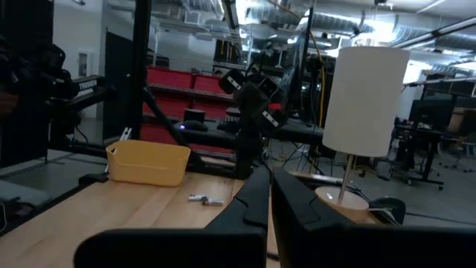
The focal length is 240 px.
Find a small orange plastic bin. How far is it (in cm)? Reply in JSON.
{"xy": [152, 170], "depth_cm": 59.2}
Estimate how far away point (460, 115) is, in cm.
389.8
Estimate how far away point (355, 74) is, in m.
0.563
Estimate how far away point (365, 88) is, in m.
0.556
